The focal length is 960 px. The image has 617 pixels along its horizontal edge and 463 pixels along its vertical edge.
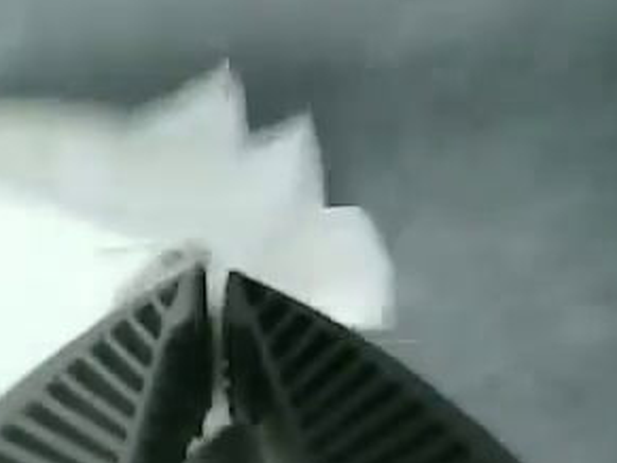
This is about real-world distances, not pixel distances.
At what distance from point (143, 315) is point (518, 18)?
0.213 metres

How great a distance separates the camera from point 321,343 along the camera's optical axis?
0.115 meters

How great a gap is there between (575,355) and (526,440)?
2.8cm

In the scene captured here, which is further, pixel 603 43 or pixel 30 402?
pixel 603 43

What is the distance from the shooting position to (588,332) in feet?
0.937

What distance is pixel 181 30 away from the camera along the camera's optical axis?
314 millimetres

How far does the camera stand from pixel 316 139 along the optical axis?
30.3cm

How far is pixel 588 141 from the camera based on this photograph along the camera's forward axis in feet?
0.950

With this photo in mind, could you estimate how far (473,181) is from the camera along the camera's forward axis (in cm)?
29.4

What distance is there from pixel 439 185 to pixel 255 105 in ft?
0.213

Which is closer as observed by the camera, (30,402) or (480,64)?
(30,402)

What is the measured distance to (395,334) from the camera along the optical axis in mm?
294

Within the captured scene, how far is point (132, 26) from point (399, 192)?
106 millimetres

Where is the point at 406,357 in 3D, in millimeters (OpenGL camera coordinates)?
(29, -38, -293)

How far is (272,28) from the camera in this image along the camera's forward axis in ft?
1.013

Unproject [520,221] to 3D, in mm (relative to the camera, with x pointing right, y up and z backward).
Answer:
(64, 3, -291)

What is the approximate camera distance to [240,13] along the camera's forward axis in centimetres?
31.1

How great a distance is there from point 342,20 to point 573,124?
0.079 metres

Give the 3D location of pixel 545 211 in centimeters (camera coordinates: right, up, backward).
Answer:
(7.1, 0.6, -29.0)

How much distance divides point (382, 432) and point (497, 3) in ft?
0.735
